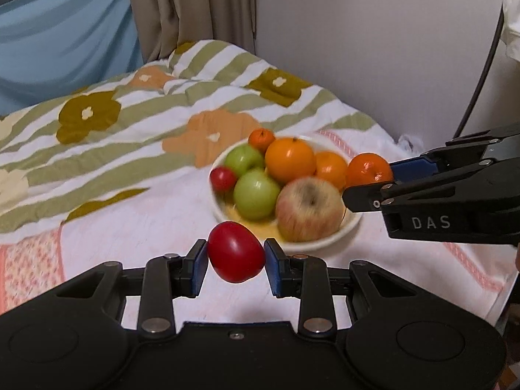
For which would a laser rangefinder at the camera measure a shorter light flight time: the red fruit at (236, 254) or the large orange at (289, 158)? the red fruit
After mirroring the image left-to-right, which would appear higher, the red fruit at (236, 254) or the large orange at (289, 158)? the large orange
